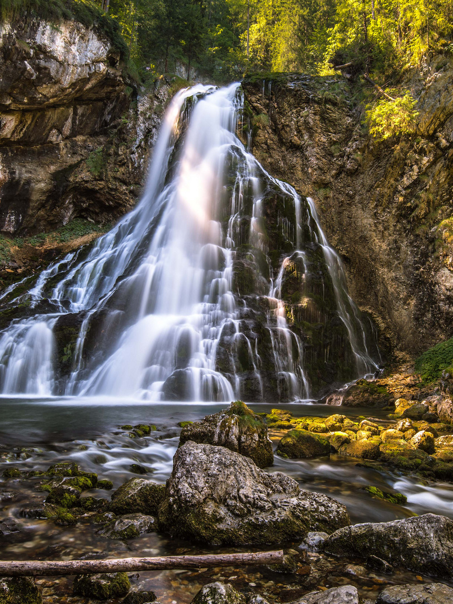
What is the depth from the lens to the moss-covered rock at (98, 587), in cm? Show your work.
Edge pixels: (72, 588), (130, 585)
Physical span across the view ≈ 38.9 cm
Span in the image = sqrt((130 - 72)^2 + (588 - 585)^2) = 58 px
Focal length ≈ 430 px
Depth = focal length * physical span / span in the image = 430 * 38.9 / 58 = 288.4 cm
